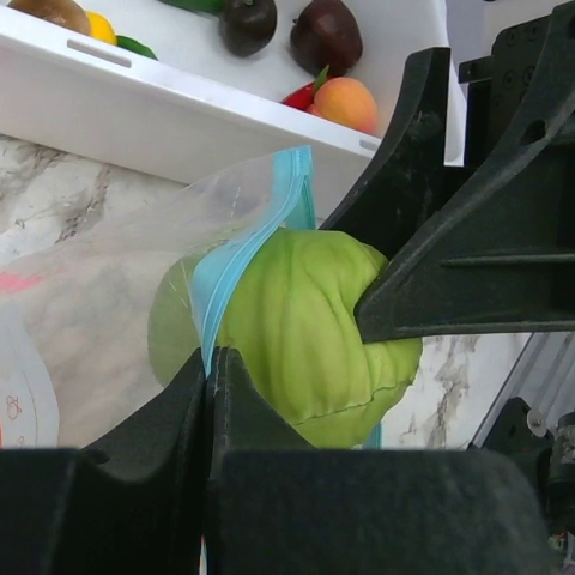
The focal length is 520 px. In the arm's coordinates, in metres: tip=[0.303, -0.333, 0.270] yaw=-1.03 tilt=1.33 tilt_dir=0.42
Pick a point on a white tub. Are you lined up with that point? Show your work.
White tub: pixel (175, 116)
Going straight down, the gripper lands at: (69, 458)
Gap right in the picture: about 0.027 m
Gap up in the picture: about 0.218 m
Picture right, in the arm's axes = (cos(yaw), sin(yaw)) = (cos(-1.03), sin(-1.03)) = (0.515, -0.857)
Picture up, in the arm's axes = (-sin(yaw), cos(yaw)) = (0.857, 0.515)
Move = gap right * picture right + gap up * picture up = 0.027 * (0.515, -0.857) + 0.218 * (0.857, 0.515) = (0.201, 0.089) m
Target = tip + move = (0.303, -0.333) + (0.201, 0.089) = (0.504, -0.244) m
Length of the move = sqrt(0.201^2 + 0.089^2) = 0.220 m
Lined up (within 0.02 m)? 0.220 >= 0.02, so no
